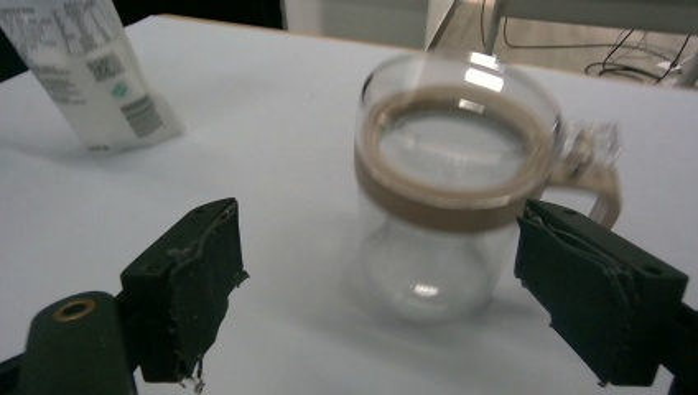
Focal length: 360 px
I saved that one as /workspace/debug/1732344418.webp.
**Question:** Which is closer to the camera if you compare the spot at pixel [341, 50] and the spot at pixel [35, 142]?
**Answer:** spot at pixel [35, 142]

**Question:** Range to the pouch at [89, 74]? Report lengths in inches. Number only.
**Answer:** 9.8

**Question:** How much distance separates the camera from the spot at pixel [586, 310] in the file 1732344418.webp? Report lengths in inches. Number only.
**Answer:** 2.8

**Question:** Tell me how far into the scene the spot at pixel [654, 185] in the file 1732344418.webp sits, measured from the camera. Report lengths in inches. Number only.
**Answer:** 9.7

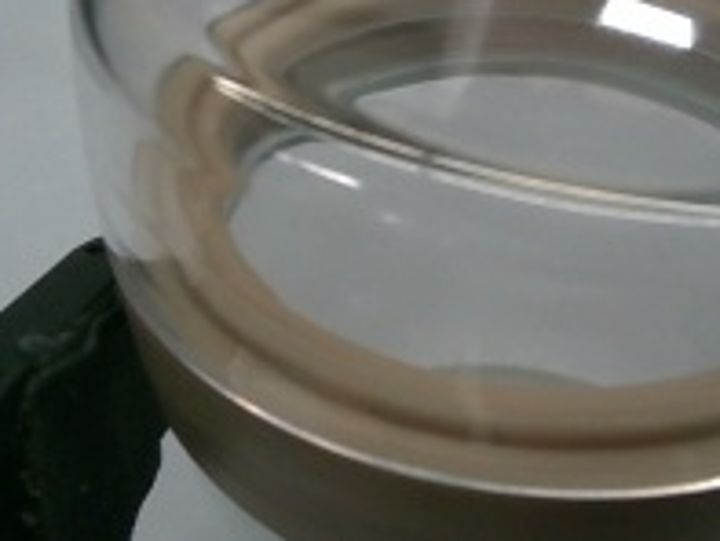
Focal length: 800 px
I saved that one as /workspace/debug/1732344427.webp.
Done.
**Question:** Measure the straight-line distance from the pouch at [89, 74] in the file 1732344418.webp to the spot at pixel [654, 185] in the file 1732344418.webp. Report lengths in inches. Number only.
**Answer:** 15.8

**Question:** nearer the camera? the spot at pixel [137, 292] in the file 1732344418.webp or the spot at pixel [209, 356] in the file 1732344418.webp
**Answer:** spot at pixel [137, 292] in the file 1732344418.webp

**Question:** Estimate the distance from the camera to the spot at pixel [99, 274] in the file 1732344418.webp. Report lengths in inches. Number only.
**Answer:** 8.6

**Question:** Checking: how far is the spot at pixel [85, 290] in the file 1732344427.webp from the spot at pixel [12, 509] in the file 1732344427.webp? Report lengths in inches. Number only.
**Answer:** 0.9

